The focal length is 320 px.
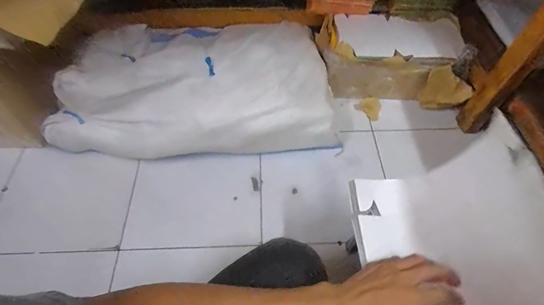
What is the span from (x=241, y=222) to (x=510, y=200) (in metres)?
0.50

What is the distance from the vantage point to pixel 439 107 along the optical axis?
87.0cm

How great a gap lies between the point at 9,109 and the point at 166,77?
13.92 inches

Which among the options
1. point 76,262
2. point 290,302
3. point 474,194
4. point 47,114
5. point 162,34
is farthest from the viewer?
point 162,34

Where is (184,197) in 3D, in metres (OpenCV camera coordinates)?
(-0.205, 0.106, 0.762)

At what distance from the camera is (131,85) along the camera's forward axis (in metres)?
0.69

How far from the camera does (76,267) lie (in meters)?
0.67

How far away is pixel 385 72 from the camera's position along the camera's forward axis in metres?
0.84

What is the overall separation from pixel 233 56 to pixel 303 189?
36.5 cm

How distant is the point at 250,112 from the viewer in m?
0.74

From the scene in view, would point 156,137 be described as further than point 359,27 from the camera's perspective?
No

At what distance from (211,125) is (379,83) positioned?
18.38 inches

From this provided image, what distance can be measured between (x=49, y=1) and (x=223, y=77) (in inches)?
13.88

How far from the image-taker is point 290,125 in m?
0.78

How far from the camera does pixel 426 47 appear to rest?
1.00 metres

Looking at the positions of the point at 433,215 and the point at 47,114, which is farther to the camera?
the point at 47,114

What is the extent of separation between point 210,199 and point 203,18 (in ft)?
1.71

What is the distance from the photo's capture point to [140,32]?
84.8cm

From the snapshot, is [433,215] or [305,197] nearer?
[433,215]

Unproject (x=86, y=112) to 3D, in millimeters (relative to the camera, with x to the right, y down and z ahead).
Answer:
(-430, -93, 748)

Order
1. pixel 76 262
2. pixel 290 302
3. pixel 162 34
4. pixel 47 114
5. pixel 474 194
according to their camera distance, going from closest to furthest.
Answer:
pixel 290 302
pixel 474 194
pixel 76 262
pixel 47 114
pixel 162 34

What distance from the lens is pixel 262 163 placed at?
0.80 metres

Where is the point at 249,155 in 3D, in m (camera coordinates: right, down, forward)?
(-0.056, 0.008, 0.795)
